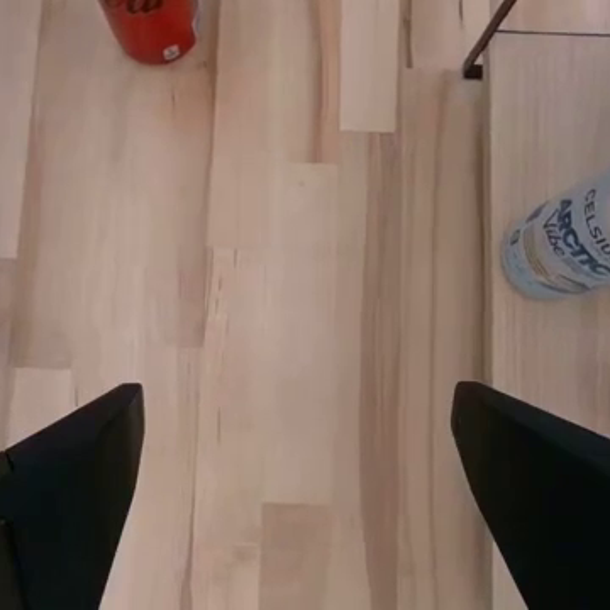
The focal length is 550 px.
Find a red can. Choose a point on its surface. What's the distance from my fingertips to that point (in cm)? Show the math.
Where the fingertips would meet: pixel (307, 402), depth ≈ 10.9 cm
Red can: pixel (146, 26), depth ≈ 36.5 cm
Forward = object depth − fingertip depth = 36.5 − 10.9 = 25.6 cm
Right of the fingertips ≈ -8.3 cm
Down from the fingertips ≈ -20.9 cm
Total distance = √(forward² + right² + down²) = √(25.6² + (-8.3)² + (-20.9)²) = 34.1 cm
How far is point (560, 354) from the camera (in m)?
0.340
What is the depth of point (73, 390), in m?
0.385
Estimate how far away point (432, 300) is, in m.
0.389
